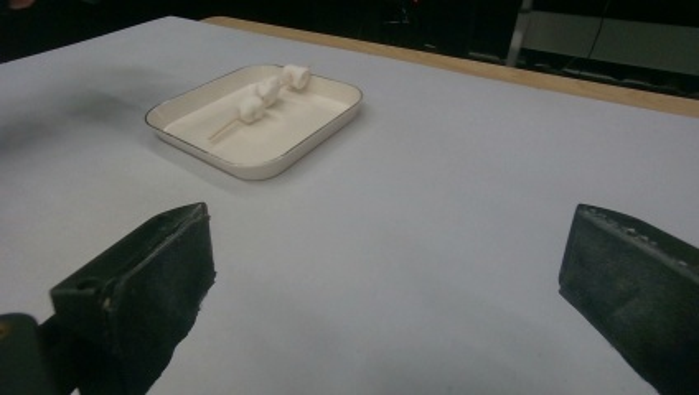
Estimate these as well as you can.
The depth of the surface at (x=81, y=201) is 25cm.
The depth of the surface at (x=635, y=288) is 7cm.
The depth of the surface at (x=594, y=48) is 150cm.
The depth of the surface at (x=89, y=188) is 26cm.
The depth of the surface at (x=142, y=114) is 34cm.
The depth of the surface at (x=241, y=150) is 29cm.
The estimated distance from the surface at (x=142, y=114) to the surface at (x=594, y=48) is 178cm.
